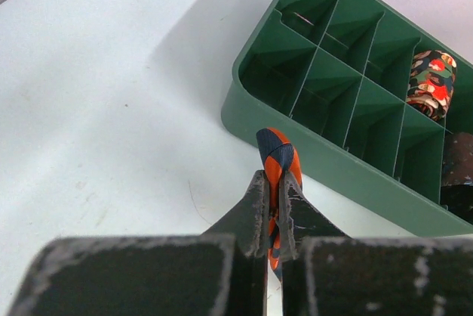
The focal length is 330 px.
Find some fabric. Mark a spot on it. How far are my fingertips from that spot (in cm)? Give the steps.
Where the fingertips would meet: at (276, 178), depth ≈ 14.9 cm
Fabric: at (433, 71), depth ≈ 37.5 cm
Ahead = object depth - fingertip depth = 37.5 - 14.9 = 22.6 cm
Right of the fingertips ≈ 17.9 cm
Down from the fingertips ≈ -9.7 cm
Straight-line distance = √(ahead² + right² + down²) = √(22.6² + 17.9² + (-9.7)²) = 30.4 cm
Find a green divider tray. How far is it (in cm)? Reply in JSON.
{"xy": [324, 61], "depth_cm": 35.3}
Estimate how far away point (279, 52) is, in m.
0.369
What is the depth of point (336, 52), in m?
0.448
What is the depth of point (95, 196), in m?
0.265
